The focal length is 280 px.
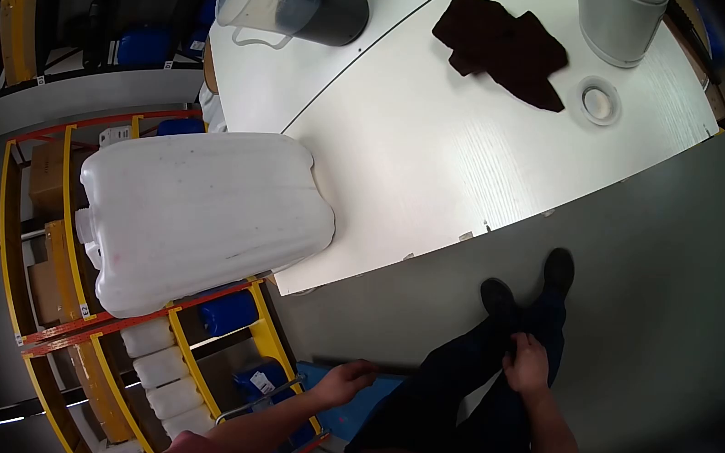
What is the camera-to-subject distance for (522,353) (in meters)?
0.439

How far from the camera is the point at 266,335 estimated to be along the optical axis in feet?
6.730

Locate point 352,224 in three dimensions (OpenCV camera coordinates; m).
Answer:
(-0.017, -0.003, 0.465)

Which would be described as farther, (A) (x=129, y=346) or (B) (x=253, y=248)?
(A) (x=129, y=346)

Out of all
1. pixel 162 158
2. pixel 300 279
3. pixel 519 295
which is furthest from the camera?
pixel 519 295

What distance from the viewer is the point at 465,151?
0.325m

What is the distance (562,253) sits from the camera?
0.803m

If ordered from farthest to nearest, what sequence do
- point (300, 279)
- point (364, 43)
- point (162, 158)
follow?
point (300, 279) > point (364, 43) > point (162, 158)

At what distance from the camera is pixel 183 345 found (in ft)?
4.912

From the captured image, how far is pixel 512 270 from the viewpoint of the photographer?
2.890 ft

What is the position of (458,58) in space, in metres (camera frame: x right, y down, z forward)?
(0.119, -0.201, 0.280)

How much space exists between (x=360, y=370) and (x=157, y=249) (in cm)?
40.6

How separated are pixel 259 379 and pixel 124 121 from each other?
2.506 m

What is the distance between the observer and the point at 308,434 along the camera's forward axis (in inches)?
70.83

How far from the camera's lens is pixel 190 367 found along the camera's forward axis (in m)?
1.519

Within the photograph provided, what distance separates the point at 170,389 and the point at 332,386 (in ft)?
5.585

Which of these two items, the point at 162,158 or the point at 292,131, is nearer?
the point at 162,158

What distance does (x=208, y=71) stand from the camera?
0.755 meters

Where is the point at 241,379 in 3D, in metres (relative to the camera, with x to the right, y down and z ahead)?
(-0.922, 1.194, 1.804)

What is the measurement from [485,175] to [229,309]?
216.4 cm

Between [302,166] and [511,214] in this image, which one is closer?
[511,214]

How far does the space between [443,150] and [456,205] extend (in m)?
0.072

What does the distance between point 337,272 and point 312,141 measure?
243 mm
